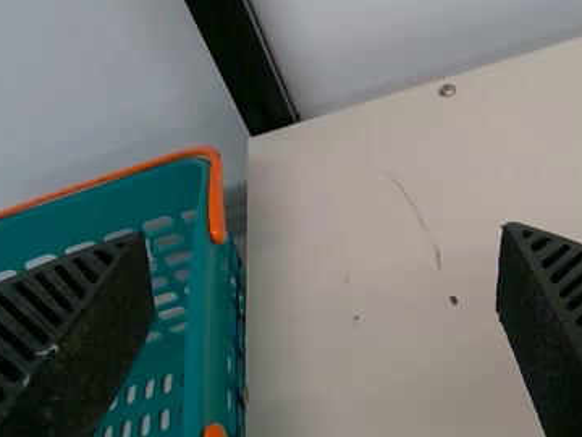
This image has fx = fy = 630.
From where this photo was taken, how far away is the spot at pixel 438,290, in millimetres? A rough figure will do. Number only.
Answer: 376
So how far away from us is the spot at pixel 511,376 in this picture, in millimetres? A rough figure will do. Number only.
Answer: 319
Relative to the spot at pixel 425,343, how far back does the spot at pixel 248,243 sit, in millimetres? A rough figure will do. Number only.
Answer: 114
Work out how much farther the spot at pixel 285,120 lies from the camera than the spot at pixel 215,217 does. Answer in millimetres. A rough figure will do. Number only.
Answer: 186
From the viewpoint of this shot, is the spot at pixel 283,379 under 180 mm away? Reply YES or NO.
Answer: NO
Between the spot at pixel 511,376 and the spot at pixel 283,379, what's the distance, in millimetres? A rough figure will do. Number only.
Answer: 132
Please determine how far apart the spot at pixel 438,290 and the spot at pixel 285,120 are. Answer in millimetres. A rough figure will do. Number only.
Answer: 258
